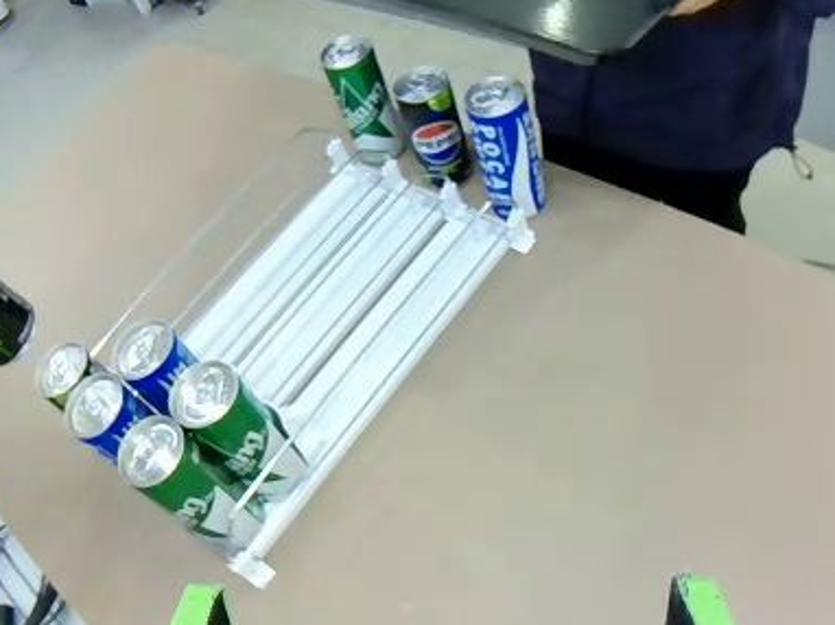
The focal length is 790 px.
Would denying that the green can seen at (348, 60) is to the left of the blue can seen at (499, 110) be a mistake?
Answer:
Yes
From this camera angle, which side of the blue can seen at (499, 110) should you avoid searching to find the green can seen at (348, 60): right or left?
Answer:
Right
